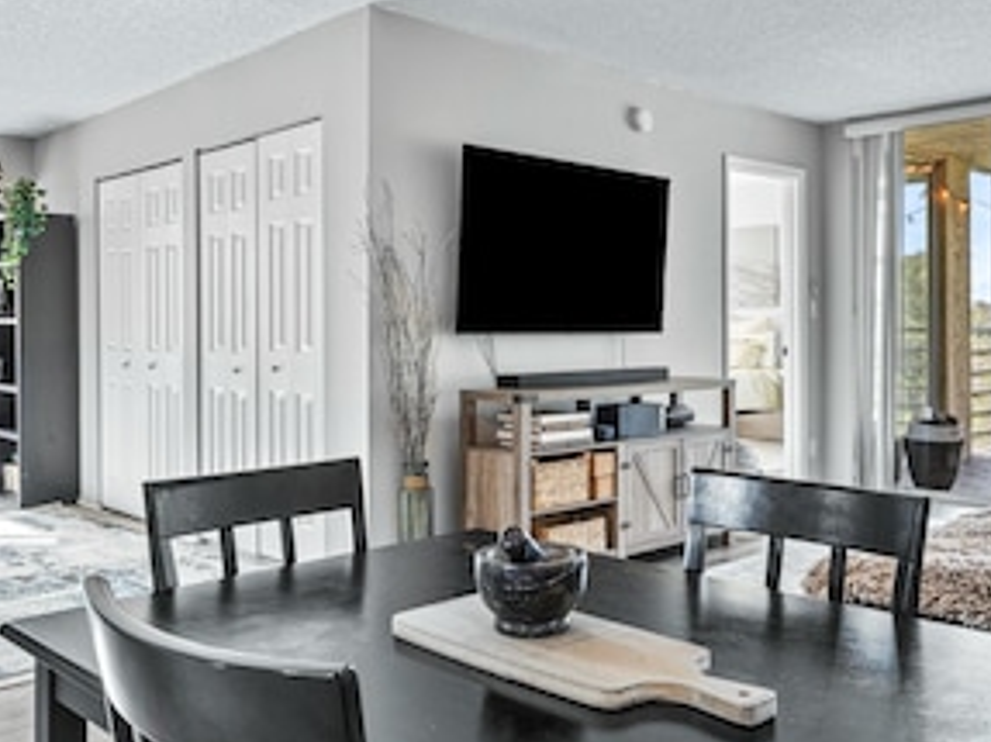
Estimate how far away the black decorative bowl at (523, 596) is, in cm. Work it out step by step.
Endpoints: (473, 581), (587, 581)
Physical span: about 15.3 cm
Span in the image = 587 - 473 = 114 px
Focal length: about 1100 px
Depth = focal length * physical span / span in the image = 1100 * 15.3 / 114 = 147.6 cm
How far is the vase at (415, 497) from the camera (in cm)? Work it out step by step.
Endpoints: (414, 463), (415, 541)
Physical span: about 32.2 cm
Span in the image = sqrt((415 - 414)^2 + (541 - 463)^2) = 78 px
Depth = focal length * physical span / span in the image = 1100 * 32.2 / 78 = 454.1 cm
